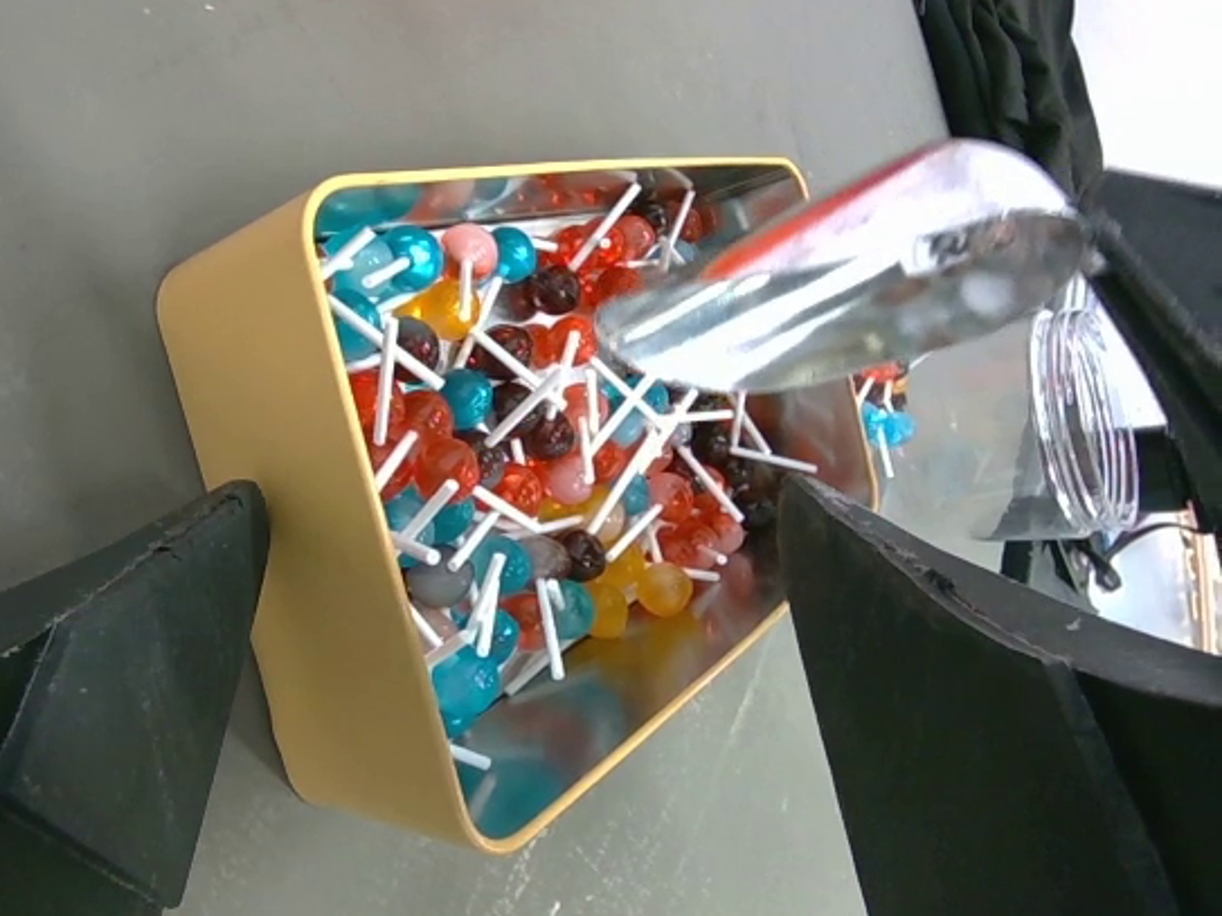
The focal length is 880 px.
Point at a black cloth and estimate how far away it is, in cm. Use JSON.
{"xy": [993, 10], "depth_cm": 56.7}
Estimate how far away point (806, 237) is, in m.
0.177
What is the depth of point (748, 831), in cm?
28.4
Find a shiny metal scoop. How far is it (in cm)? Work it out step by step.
Position in the image: (894, 268)
Endpoints: (808, 202), (877, 364)
Size in pixels = √((877 - 808)² + (364 - 202)²) = 176 px
True size ≈ 3.8 cm
Depth = focal length · true size / size in pixels = 880 · 3.8 / 176 = 19.0 cm
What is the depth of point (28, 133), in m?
0.154
